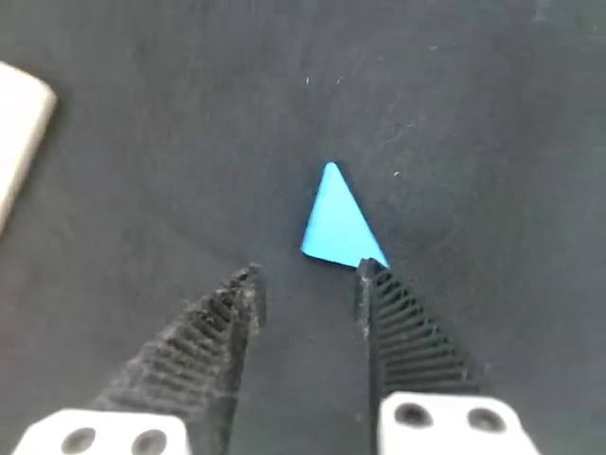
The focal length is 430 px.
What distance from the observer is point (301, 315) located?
0.169 meters

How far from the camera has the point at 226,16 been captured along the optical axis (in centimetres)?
14.5

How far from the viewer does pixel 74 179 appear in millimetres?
143

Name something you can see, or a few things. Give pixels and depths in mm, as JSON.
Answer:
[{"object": "black table", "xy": [142, 113], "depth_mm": 144}, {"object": "small blue triangle", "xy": [332, 222], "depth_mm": 157}]

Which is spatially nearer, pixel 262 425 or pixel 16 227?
pixel 16 227

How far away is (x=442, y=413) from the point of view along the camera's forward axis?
0.247 ft

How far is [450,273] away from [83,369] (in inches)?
5.75

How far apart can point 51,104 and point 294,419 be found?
146 millimetres

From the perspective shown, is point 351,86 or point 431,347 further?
point 351,86

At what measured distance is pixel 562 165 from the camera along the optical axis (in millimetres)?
185

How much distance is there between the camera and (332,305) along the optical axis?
0.562 feet

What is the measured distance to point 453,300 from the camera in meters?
0.184

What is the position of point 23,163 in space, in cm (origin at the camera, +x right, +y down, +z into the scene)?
(-8.7, -1.8, 13.7)

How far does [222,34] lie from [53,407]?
0.471ft

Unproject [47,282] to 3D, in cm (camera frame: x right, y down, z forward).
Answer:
(-8.5, 2.1, 14.6)

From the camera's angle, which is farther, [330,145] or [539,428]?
[539,428]

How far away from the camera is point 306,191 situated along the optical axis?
0.529ft

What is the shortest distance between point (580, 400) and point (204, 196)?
0.205m
